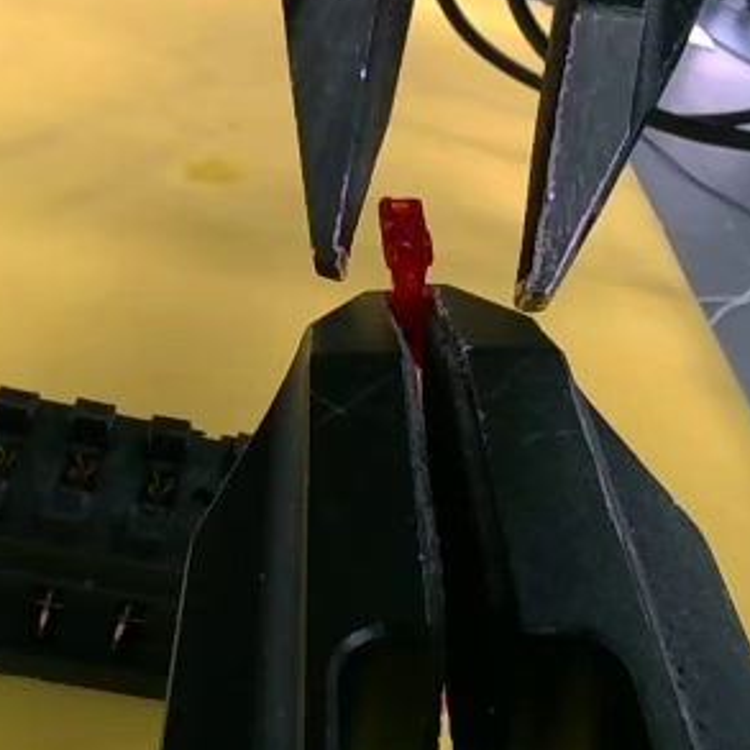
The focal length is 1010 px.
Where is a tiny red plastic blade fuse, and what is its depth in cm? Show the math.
Location: (408, 252)
Opposite edges: (401, 201), (421, 358)
Size in pixels = √((421 − 401)² + (358 − 201)²) = 158 px
True size ≈ 1.5 cm
Depth = focal length × true size ÷ size in pixels = 1010 × 1.5 ÷ 158 = 9.6 cm
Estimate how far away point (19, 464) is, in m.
0.184
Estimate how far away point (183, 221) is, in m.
0.299
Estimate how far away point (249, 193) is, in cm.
31.8
